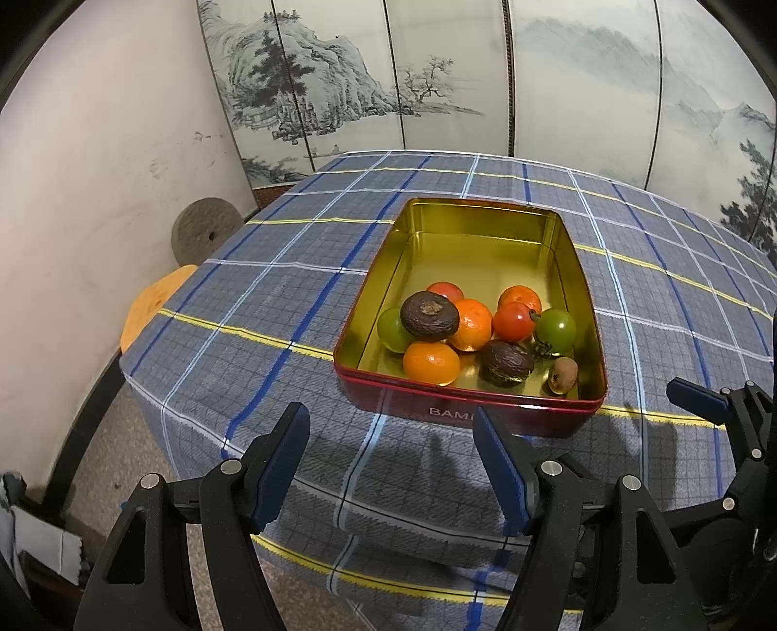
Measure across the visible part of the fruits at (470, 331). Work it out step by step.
Real size ≈ 4.0 cm
Opposite edges: (466, 352), (477, 300)
Size in the image = √((477 - 466)² + (352 - 300)²) = 53 px
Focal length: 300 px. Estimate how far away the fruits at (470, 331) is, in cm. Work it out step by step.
Distance from the camera = focal length × real size / size in the image = 300 × 4.0 / 53 = 22.6 cm
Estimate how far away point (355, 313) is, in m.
0.21
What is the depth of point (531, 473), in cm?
7.0
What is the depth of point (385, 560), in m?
0.17
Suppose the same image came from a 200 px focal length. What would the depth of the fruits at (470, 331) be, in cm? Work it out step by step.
Distance from the camera = focal length × real size / size in the image = 200 × 4.0 / 53 = 15.1 cm
